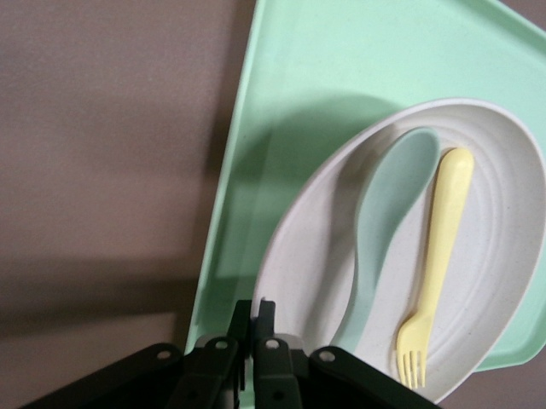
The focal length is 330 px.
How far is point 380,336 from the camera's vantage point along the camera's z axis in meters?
0.210

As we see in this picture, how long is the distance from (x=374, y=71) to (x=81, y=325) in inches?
7.69

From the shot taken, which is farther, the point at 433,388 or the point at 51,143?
the point at 433,388

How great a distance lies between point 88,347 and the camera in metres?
0.157

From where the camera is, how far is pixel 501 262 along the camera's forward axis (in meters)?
0.224

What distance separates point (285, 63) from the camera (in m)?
0.154

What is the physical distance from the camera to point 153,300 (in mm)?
164

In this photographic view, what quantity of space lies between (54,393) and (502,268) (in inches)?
10.05

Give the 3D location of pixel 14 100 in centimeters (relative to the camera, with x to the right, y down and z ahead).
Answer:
(-9.7, -4.0, 12.1)

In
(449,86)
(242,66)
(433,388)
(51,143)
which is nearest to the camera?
(51,143)

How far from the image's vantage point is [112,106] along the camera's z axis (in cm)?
13.4

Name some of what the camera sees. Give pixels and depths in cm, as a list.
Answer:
- fork [437,265]: 20.3 cm
- plate [299,256]: 16.4 cm

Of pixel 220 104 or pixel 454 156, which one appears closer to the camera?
pixel 220 104

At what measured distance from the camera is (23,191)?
0.426 feet

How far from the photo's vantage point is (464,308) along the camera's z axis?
0.234 m

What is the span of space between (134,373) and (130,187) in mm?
78

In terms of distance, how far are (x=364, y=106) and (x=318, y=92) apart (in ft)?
0.104

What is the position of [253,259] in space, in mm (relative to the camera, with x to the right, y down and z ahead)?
(-12, 27, 175)
